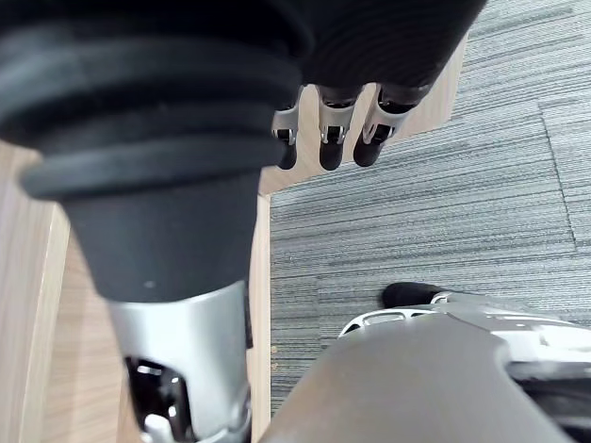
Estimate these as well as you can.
Give me the depth of the grey carpet seen at (438, 182). [inches] Tell me briefly.
Around 24.4 in.
Give me the depth of the surface at (329, 92). [inches] Tell me briefly.
Around 5.0 in.
Give me the depth of the surface at (70, 29). [inches] Tell me briefly.
Around 1.4 in.
Give me the depth of the surface at (244, 311). [inches] Tell me briefly.
Around 2.7 in.
Give me the depth of the surface at (420, 398). [inches] Tell me briefly.
Around 2.8 in.
Give me the depth of the surface at (362, 276). [inches] Tell me briefly.
Around 24.2 in.
Which is nearer to us in this shot, the surface at (580, 74) or the surface at (284, 426)? Tell me briefly.
The surface at (284, 426) is nearer.
